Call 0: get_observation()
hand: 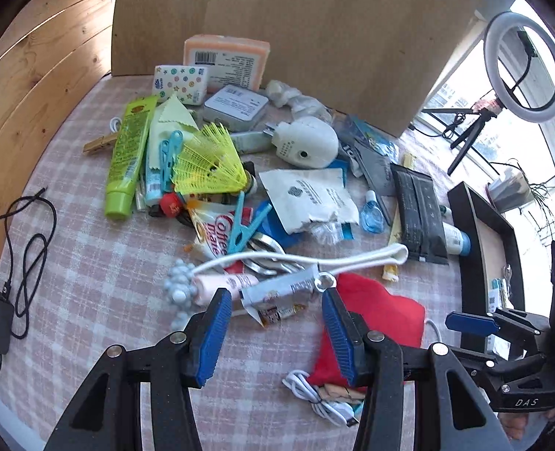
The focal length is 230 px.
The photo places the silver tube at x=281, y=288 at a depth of 15.6 centimeters.
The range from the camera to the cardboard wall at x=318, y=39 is 23.8 centimeters.
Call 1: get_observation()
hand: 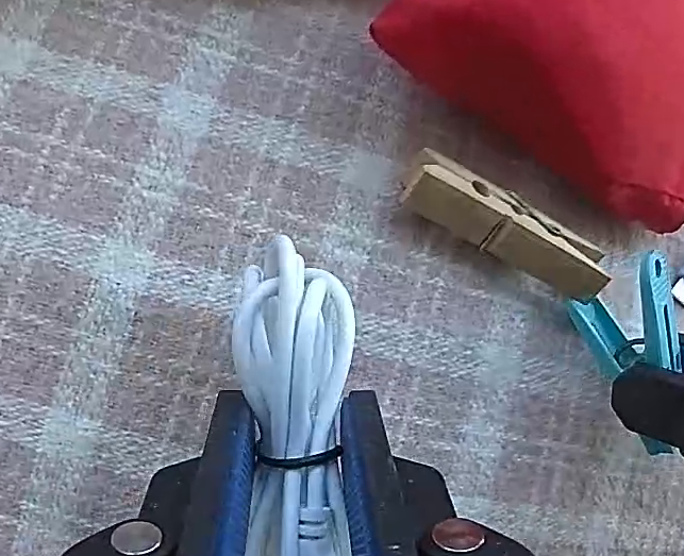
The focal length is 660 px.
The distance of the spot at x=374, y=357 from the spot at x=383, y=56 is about 8.8 centimeters.
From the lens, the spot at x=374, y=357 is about 17.1 centimeters away.
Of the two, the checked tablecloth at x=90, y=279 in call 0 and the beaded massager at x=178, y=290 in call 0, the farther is the checked tablecloth.
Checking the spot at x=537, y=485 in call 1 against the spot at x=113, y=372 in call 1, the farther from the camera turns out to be the spot at x=537, y=485 in call 1.
